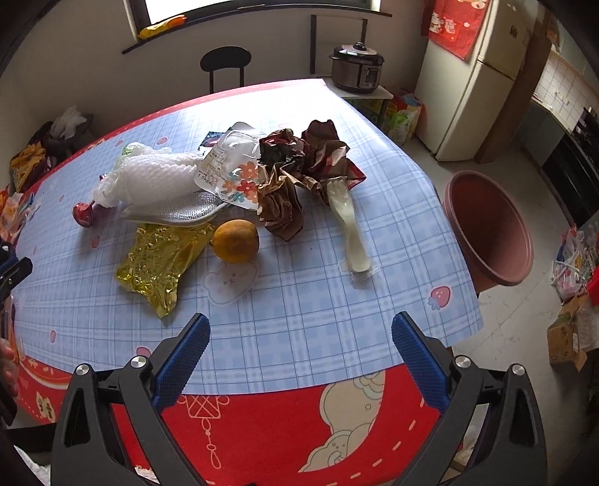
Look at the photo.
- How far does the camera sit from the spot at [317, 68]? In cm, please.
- 112.8 cm
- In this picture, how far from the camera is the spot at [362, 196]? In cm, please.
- 30.3 cm
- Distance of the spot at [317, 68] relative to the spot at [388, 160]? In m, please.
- 1.305 m
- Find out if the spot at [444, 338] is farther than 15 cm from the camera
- yes
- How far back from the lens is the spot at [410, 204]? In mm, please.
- 271 mm
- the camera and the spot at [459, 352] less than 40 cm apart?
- no
